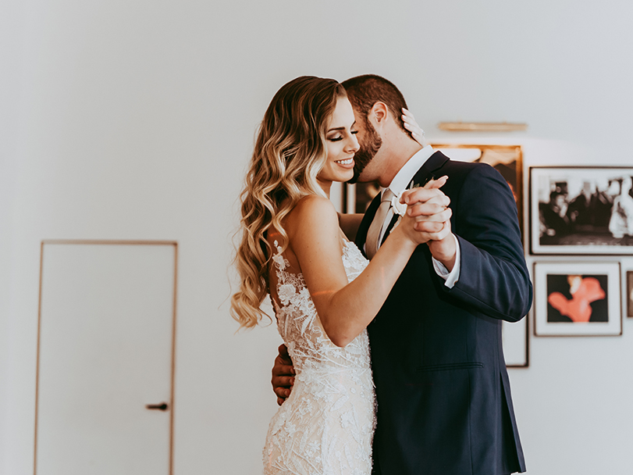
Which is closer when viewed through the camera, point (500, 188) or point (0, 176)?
point (500, 188)

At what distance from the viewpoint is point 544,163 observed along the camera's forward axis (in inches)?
118

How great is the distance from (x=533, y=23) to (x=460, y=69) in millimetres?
489

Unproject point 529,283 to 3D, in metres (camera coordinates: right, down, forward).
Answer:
(0.50, 0.11, 1.31)

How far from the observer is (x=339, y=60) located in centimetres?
302

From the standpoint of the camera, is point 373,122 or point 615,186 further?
point 615,186

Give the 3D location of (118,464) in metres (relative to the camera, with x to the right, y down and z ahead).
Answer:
(-1.04, 1.19, 2.98)

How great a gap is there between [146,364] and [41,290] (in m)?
0.69

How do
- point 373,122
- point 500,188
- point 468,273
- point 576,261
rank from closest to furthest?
point 468,273, point 500,188, point 373,122, point 576,261

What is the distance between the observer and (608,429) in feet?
9.65

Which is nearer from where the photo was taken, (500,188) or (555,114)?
(500,188)

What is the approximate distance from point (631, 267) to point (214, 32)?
258 centimetres

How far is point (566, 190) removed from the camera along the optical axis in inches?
117

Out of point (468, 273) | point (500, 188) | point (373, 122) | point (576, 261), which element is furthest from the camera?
point (576, 261)

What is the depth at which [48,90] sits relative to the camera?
3104 mm

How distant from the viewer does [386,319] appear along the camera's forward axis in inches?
60.4

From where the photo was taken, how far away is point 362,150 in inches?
74.1

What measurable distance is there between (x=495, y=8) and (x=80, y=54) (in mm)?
2284

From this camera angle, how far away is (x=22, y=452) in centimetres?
302

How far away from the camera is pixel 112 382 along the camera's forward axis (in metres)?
3.00

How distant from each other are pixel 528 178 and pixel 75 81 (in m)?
2.51

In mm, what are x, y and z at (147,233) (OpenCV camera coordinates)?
(-901, -19, 3019)

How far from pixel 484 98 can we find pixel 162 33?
1.78 meters
